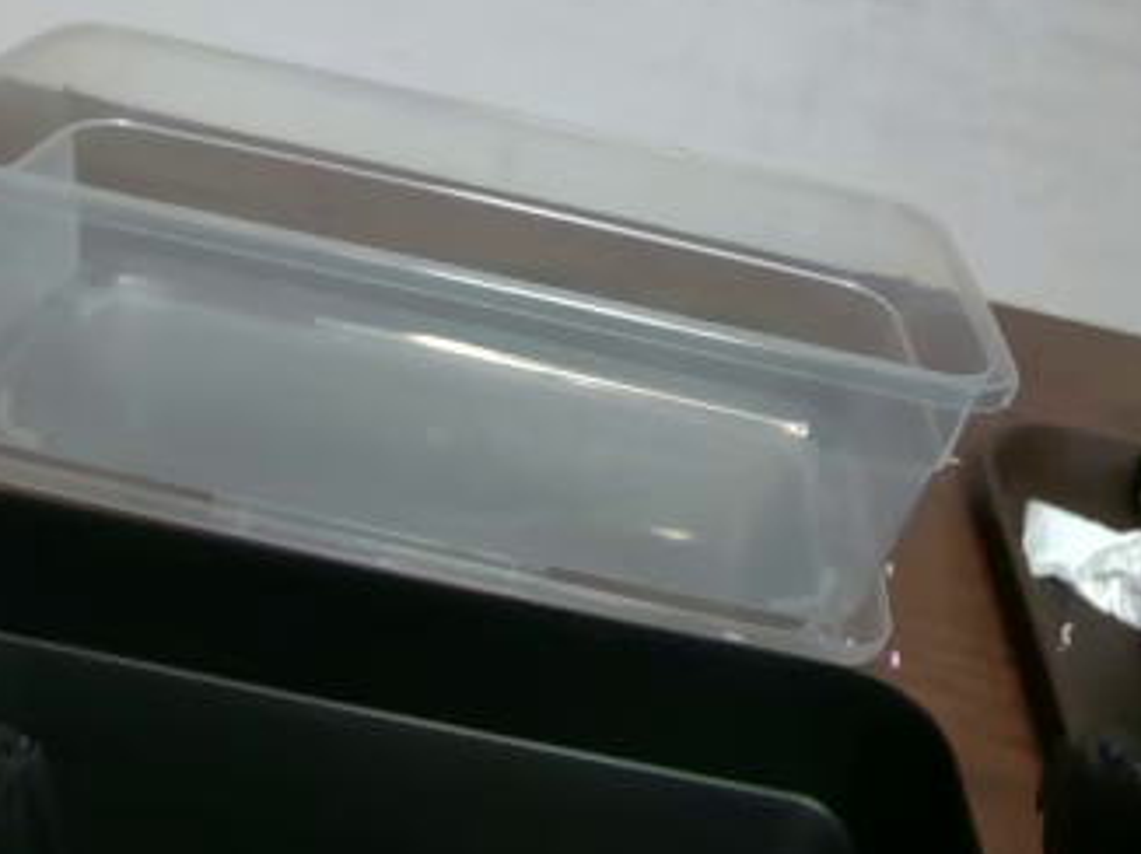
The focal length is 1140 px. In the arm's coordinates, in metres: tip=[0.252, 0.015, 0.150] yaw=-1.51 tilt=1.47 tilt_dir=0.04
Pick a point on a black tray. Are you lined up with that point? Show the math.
Black tray: pixel (435, 799)
Spot straight below the gripper: below the picture
Gap right in the picture ≈ 0.006 m
Gap up in the picture ≈ 0.121 m
Picture right, in the arm's axes = (cos(yaw), sin(yaw)) = (cos(-1.51), sin(-1.51)) = (0.061, -0.998)
Picture up, in the arm's axes = (-sin(yaw), cos(yaw)) = (0.998, 0.061)
Move = gap right × picture right + gap up × picture up = 0.006 × (0.061, -0.998) + 0.121 × (0.998, 0.061) = (0.121, 0.001) m
Goal = tip + move = (0.252, 0.015) + (0.121, 0.001) = (0.373, 0.016) m
Distance to move = √(0.121² + 0.001²) = 0.121 m
Lined up (within 0.02 m)? 0.121 ≥ 0.02, so no
